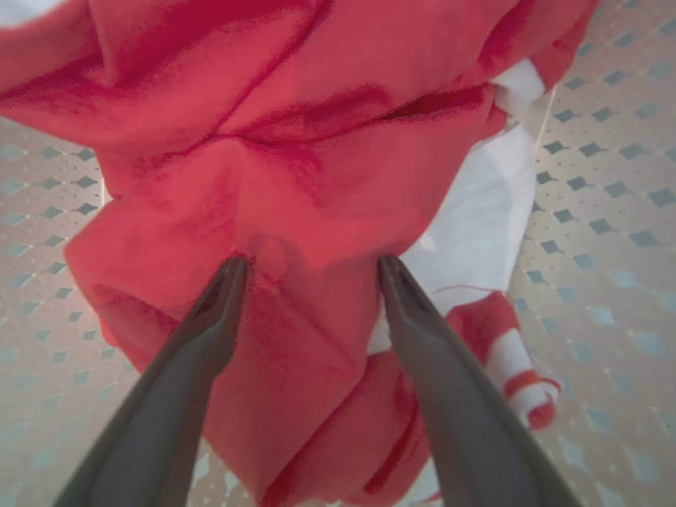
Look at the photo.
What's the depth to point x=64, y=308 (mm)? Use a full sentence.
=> From where the picture was taken, point x=64, y=308 is about 150 millimeters away.
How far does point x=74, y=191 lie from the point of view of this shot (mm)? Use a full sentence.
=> Measured from the camera, point x=74, y=191 is 158 millimeters away.
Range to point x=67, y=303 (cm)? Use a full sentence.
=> In this image, the depth of point x=67, y=303 is roughly 15.2 centimeters.
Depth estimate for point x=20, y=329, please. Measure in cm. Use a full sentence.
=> From the viewpoint of this photo, point x=20, y=329 is 13.0 centimeters away.
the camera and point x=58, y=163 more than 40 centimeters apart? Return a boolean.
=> false
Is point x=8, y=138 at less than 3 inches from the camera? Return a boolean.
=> false
